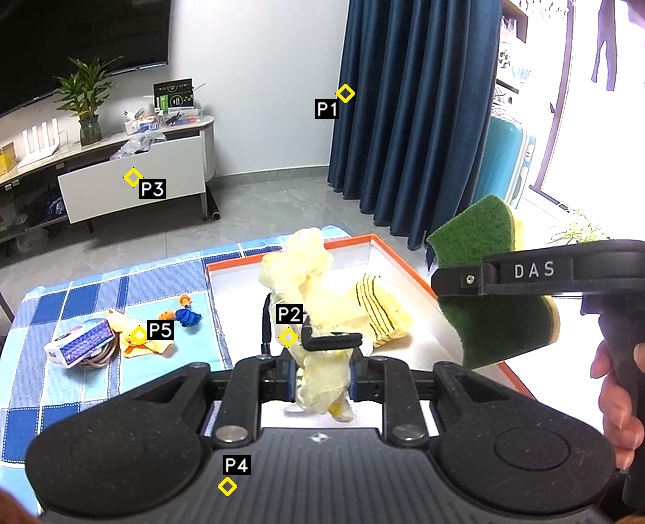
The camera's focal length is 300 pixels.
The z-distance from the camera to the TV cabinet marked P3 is 91.7cm.
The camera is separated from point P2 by 12.7cm.
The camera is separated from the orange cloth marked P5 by 27.2cm.
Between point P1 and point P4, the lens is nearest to point P4.
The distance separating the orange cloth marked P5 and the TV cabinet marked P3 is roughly 92.4cm.
